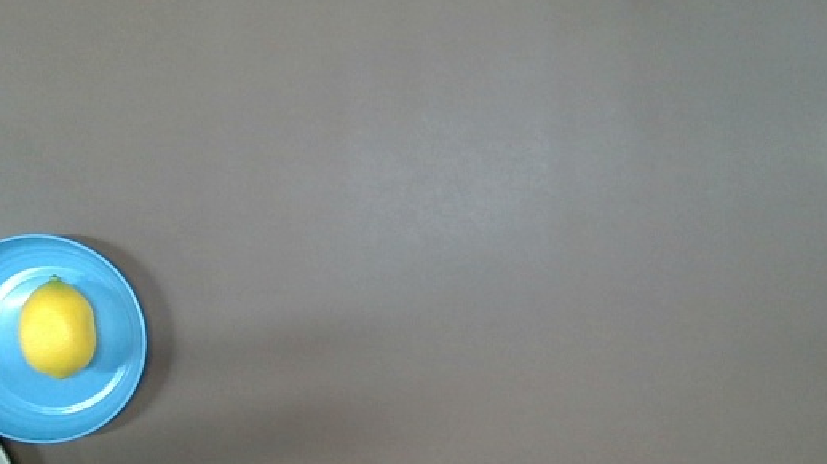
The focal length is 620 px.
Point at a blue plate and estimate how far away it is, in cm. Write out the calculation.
Position in the image: (18, 402)
Edge pixels: (39, 235), (39, 442)
Size in pixels = 442 - 235 = 207 px
True size ≈ 19.7 cm
Distance from the camera = focal length * true size / size in pixels = 620 * 19.7 / 207 = 59.0 cm
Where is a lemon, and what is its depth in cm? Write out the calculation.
Position in the image: (56, 316)
Edge pixels: (57, 276), (57, 377)
Size in pixels = 377 - 276 = 101 px
True size ≈ 9.2 cm
Distance from the camera = focal length * true size / size in pixels = 620 * 9.2 / 101 = 56.5 cm
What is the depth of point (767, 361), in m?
0.626
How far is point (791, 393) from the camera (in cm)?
63.0
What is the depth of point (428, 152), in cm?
59.8
